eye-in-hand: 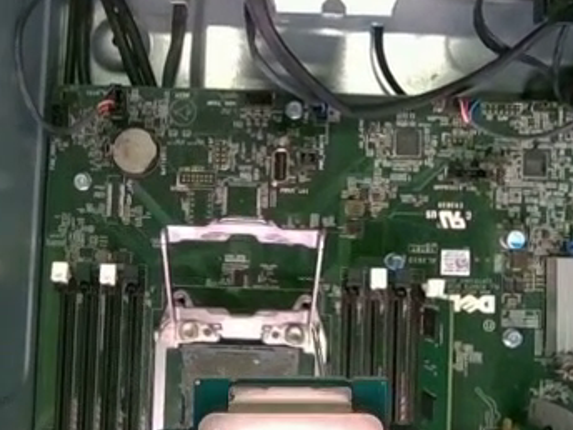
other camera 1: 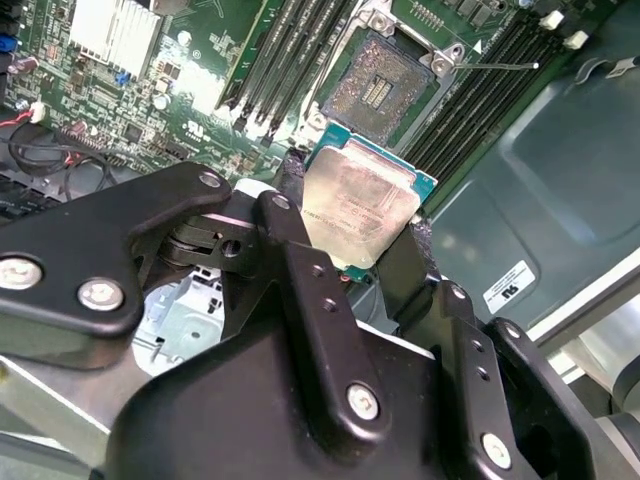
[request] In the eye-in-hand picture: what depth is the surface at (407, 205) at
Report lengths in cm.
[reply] Around 30.1 centimeters
